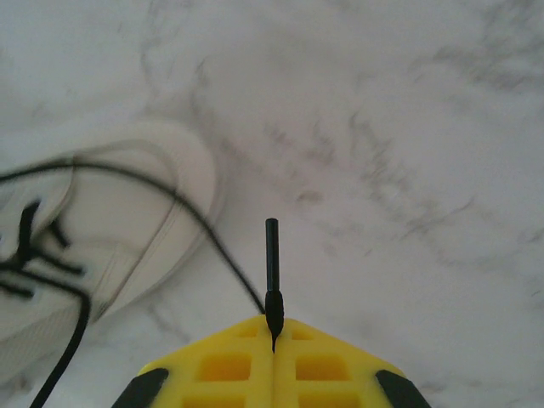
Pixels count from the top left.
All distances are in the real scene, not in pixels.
Going straight from the spot at pixel (234, 69) to the spot at pixel (119, 143) covers 10 centimetres.
Relative to the camera, the spot at pixel (234, 69) sits at a depth of 21 centimetres.
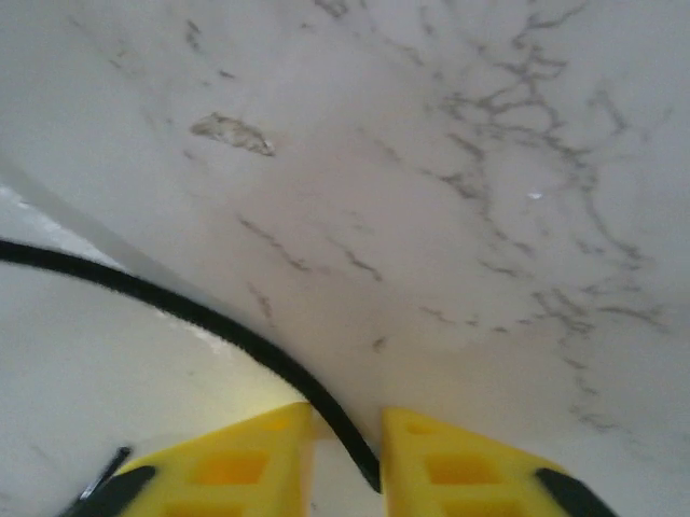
Going straight from the spot at pixel (495, 353) to the spot at pixel (294, 65) covers 7 centimetres.
Relative to the camera, the spot at pixel (98, 163) sits at a depth of 8 centimetres.
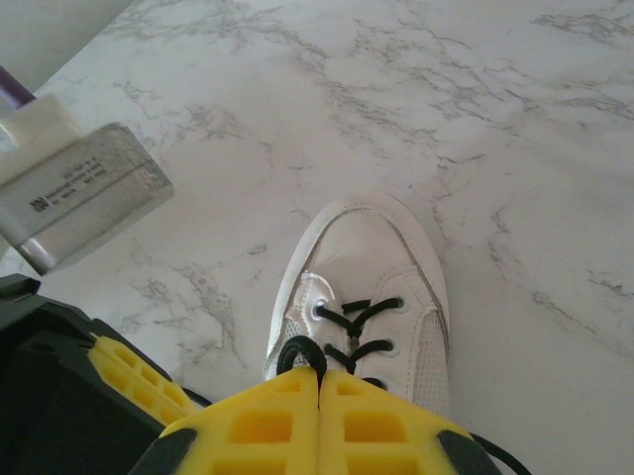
Going straight from the spot at pixel (503, 415) to the spot at pixel (7, 235) covers 20 centimetres.
Relative to the camera, the spot at pixel (503, 415) sits at a depth of 17 centimetres.
